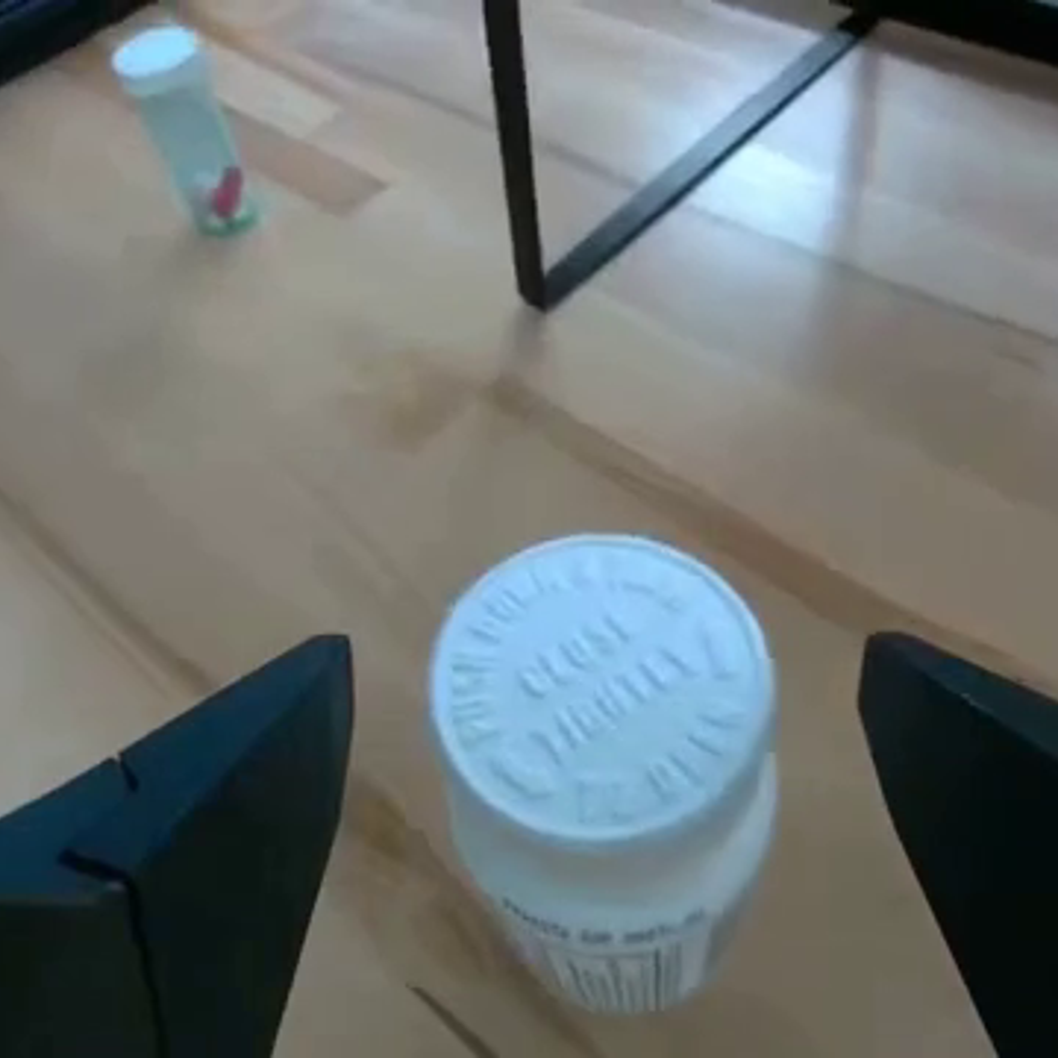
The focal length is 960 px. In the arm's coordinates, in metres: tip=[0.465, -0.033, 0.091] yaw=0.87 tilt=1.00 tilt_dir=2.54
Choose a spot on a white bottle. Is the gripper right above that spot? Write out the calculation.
White bottle: at (606, 750)
Going straight down, the gripper lands at: (637, 712)
Error right in the picture ≈ -0.004 m
Error up in the picture ≈ -0.005 m
Picture right, in the arm's axes = (cos(yaw), sin(yaw)) = (cos(0.87), sin(0.87)) = (0.645, 0.764)
Picture up, in the arm's axes = (-sin(yaw), cos(yaw)) = (-0.764, 0.645)
Move = error right × picture right + error up × picture up = -0.004 × (0.645, 0.764) + (-0.005) × (-0.764, 0.645) = (0.001, -0.006) m
New position = tip + move = (0.465, -0.033) + (0.001, -0.006) = (0.466, -0.039) m
Distance to move = √(0.001² + (-0.006)²) = 0.006 m
Lined up (within 0.02 m)? 0.006 < 0.02, so yes
